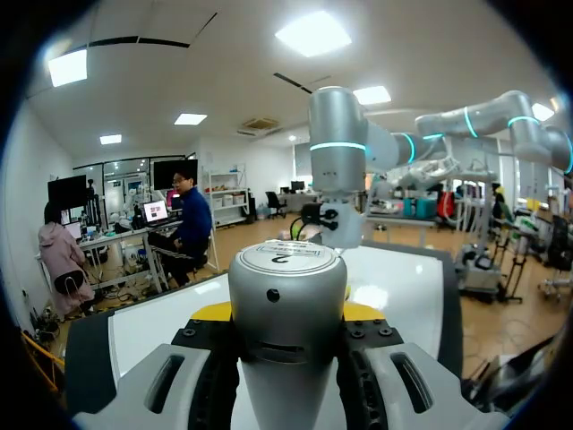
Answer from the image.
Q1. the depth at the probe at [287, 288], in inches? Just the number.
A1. 2.6

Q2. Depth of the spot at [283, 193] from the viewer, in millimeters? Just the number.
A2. 6034

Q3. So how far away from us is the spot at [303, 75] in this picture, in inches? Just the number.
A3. 83.0

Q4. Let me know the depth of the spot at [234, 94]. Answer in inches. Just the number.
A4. 99.0

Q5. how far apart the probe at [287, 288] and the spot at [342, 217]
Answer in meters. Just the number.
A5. 0.249

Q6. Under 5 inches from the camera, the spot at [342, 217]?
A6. No

